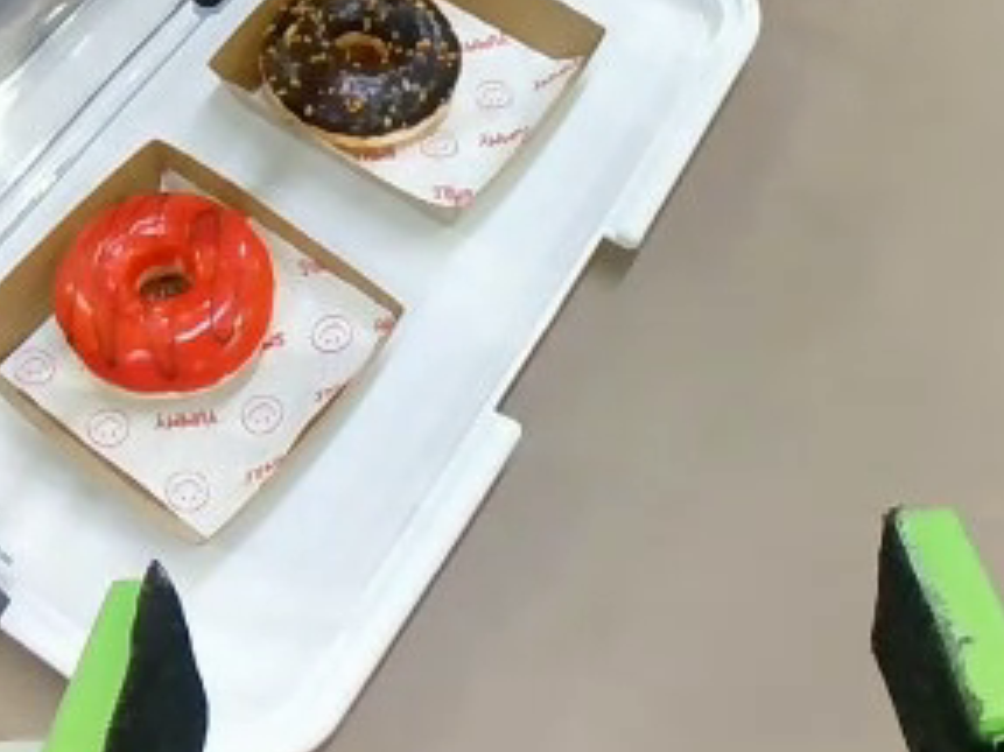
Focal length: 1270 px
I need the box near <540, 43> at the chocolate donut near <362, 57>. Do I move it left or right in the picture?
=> left
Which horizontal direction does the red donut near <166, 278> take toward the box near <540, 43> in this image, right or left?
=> right
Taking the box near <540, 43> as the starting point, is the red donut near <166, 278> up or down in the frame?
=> down
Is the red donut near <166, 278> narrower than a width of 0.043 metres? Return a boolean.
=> False
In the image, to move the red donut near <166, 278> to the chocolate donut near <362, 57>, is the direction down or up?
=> up
